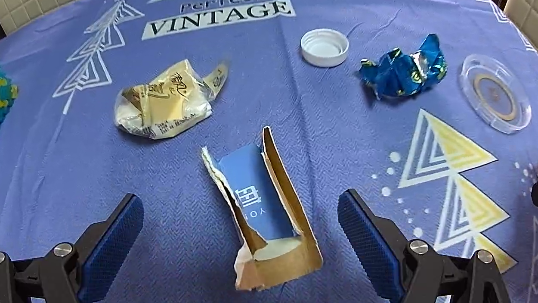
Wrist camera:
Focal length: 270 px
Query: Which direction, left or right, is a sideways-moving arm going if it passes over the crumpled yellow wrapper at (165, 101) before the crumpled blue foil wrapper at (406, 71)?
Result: right
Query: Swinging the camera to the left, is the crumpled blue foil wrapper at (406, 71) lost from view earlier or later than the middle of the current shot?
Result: earlier
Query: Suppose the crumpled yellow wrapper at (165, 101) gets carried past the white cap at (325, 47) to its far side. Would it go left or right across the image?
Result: right
